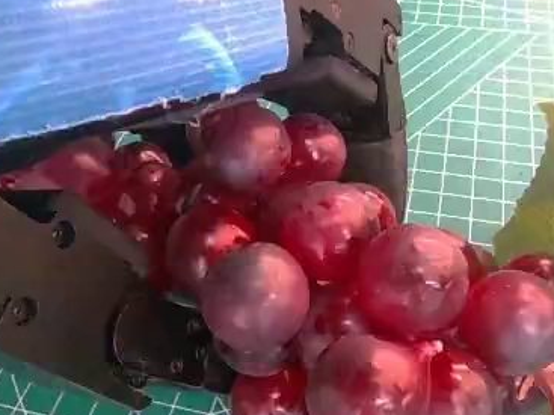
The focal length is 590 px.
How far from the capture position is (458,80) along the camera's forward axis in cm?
24.3

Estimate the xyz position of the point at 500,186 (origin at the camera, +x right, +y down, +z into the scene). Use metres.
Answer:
(0.075, -0.007, 0.198)

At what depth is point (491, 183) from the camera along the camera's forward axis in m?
0.199

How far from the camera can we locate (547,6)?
0.288 metres

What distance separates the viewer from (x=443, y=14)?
0.286m

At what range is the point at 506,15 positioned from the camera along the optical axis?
283mm

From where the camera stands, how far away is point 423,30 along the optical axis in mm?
275

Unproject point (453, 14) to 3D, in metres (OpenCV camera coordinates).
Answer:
(0.085, -0.093, 0.285)

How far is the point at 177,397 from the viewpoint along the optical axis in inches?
5.82

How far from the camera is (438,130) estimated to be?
0.722ft

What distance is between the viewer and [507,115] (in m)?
0.225

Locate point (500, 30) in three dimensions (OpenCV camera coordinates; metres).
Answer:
(0.103, -0.082, 0.272)
